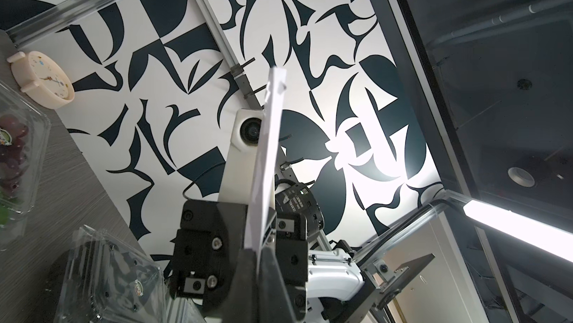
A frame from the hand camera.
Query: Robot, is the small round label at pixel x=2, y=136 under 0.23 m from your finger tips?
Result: Nope.
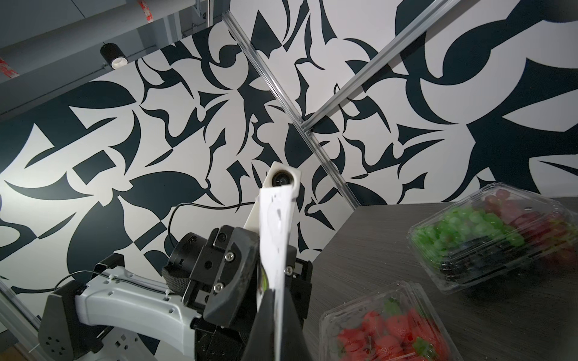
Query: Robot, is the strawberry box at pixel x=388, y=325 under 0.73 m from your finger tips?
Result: Yep.
